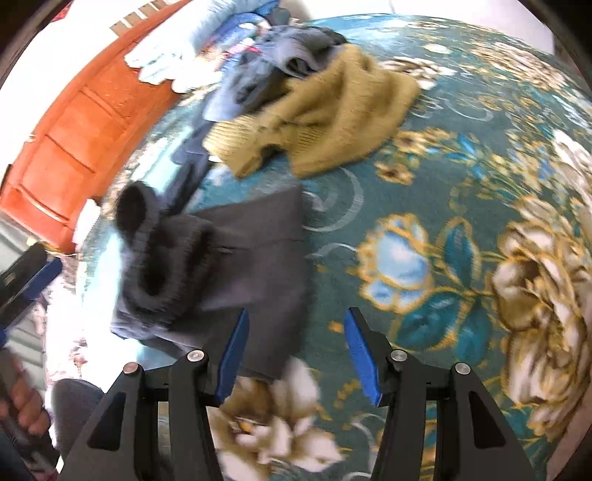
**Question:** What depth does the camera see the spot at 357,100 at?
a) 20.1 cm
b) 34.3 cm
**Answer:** a

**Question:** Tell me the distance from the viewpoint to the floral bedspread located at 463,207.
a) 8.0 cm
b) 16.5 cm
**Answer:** b

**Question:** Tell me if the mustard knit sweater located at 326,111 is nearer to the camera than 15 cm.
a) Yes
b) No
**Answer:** b

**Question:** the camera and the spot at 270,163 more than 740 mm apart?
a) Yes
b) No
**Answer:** b

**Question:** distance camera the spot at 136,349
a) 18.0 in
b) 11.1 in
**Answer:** b

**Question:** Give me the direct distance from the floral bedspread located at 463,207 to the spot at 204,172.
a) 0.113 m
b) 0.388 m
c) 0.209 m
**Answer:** b

